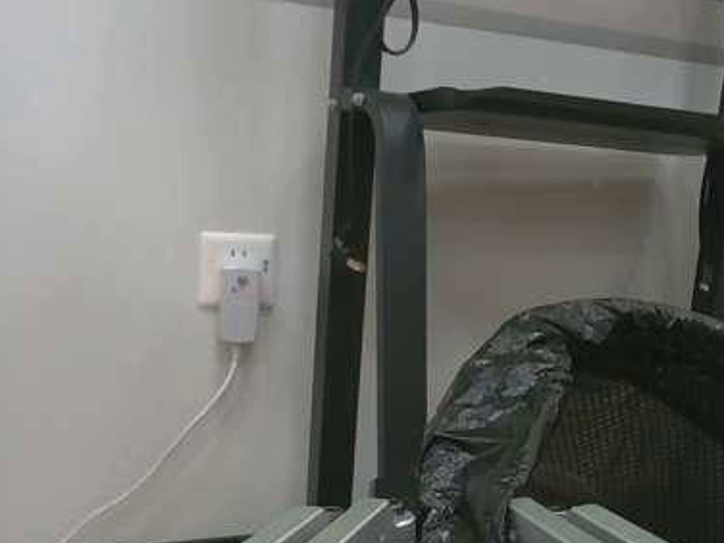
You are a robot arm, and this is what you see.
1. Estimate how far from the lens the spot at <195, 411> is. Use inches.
35.1 inches
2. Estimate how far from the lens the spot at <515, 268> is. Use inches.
39.2 inches
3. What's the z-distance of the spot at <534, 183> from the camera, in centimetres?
98.6 centimetres
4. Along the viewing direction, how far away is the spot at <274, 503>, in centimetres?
93.3 centimetres
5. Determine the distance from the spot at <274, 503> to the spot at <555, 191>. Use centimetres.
54.2 centimetres
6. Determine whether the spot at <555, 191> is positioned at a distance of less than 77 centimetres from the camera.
nope
